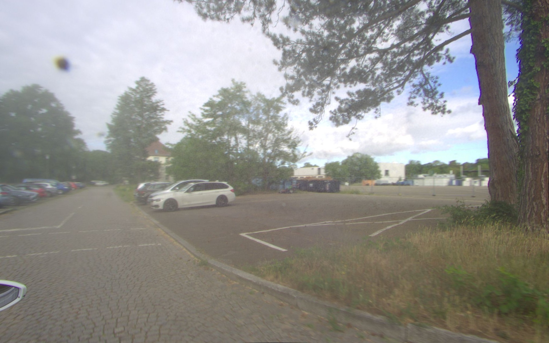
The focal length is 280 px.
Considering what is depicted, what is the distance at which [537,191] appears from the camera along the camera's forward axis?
606cm

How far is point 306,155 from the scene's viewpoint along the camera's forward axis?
27.4 meters

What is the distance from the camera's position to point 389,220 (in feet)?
32.4

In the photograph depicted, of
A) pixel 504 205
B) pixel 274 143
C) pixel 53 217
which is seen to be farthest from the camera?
pixel 274 143

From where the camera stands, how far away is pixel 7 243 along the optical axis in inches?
271

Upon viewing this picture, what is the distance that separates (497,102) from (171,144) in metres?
24.4

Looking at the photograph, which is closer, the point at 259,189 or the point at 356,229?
the point at 356,229

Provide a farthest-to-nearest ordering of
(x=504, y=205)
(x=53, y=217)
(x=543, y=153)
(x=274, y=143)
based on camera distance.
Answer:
(x=274, y=143) → (x=53, y=217) → (x=504, y=205) → (x=543, y=153)

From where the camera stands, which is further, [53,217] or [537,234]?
[53,217]

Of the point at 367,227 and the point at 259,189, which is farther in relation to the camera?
the point at 259,189

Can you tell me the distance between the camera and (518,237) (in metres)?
5.17

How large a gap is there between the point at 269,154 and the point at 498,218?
21.5 m

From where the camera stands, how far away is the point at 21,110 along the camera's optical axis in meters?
73.7

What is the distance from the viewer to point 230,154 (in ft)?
79.1

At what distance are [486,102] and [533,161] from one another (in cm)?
203

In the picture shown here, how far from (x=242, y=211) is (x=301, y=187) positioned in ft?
87.7

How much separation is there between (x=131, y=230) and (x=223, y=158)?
14.6 meters

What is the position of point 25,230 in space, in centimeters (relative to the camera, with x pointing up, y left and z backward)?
(-161, 776, -873)

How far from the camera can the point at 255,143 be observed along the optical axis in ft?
90.4

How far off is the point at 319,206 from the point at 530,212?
909 centimetres

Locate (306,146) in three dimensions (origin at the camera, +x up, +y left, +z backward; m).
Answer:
(2.89, -3.16, -28.17)

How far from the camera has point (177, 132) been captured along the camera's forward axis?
2372 centimetres

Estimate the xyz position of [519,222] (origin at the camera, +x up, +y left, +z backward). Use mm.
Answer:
(-1134, -6248, -7174)
